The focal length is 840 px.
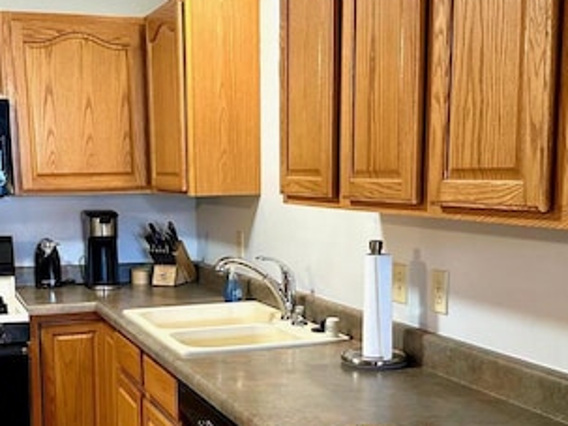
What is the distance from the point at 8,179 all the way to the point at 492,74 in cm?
247

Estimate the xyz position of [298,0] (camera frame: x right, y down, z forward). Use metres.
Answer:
(0.03, -0.53, 2.19)

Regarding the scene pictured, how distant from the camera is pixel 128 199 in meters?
4.06

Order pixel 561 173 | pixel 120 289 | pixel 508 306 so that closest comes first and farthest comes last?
1. pixel 561 173
2. pixel 508 306
3. pixel 120 289

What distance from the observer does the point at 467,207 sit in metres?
1.57

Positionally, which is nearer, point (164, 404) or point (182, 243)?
point (164, 404)

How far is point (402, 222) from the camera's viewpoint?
7.83ft

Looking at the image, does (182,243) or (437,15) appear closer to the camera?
(437,15)

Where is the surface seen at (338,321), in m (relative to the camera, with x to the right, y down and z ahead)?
(0.17, 0.34, 2.62)

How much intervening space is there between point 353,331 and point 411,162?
3.12ft

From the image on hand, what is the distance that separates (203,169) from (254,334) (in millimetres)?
721

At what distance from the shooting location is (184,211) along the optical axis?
4179mm

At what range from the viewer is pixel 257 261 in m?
3.40

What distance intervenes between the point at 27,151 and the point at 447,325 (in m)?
2.07

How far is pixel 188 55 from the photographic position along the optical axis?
320 cm

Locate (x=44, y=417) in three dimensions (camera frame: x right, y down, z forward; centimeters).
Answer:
(-95, 81, 321)

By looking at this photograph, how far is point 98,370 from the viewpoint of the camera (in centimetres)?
328

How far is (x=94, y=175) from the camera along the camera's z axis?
364 centimetres

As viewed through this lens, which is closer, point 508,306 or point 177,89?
point 508,306

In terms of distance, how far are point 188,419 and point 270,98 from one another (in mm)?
1431

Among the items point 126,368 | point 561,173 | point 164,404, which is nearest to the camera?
point 561,173

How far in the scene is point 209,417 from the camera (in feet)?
6.64

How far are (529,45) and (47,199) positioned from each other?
2.92 meters
